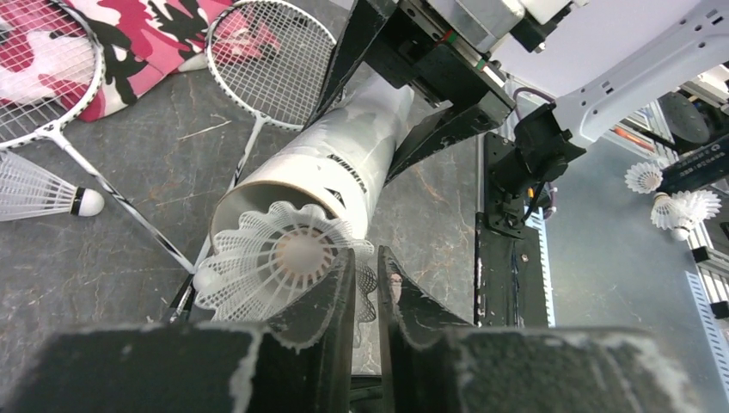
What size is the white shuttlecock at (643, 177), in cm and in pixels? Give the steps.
Physical size ≈ 6.3 cm
Endpoints: (643, 163), (643, 193)
Apparent size = 193 − 163 = 30 px
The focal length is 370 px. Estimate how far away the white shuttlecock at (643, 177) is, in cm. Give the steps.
Depth = focal length × physical size ÷ apparent size = 370 × 6.3 ÷ 30 = 77.7 cm
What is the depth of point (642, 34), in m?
0.68
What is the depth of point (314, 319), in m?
0.08
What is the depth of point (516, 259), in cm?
54.8
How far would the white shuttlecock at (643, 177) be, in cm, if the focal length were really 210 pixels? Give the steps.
Depth = focal length × physical size ÷ apparent size = 210 × 6.3 ÷ 30 = 44.1 cm
